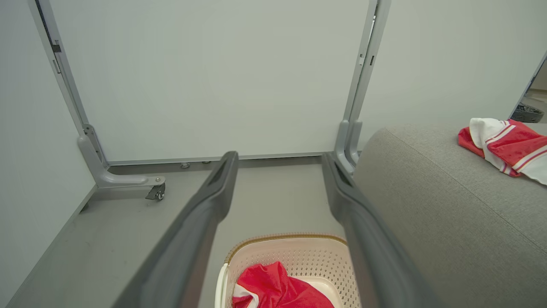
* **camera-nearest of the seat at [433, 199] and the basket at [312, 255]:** the seat
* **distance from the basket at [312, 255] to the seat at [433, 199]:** 29.8 centimetres
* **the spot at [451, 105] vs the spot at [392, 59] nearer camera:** the spot at [392, 59]
